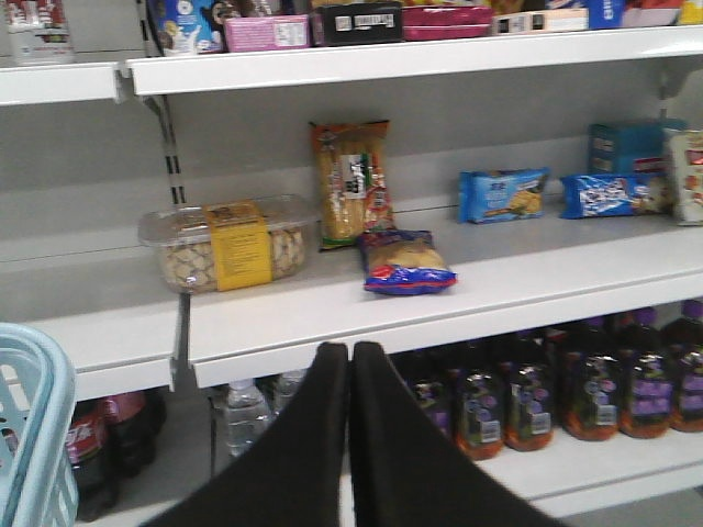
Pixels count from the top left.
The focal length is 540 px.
(1) Give me the width of the yellow label at x=240, y=240, please. Answer in a sentence.
Solution: From the image, the width of the yellow label at x=240, y=240 is estimated at 2.8 inches.
(2) Guess how far the coke bottle at x=133, y=445 is from the lens. Answer in a sentence.
Solution: The coke bottle at x=133, y=445 appears at a camera distance of 30.6 inches.
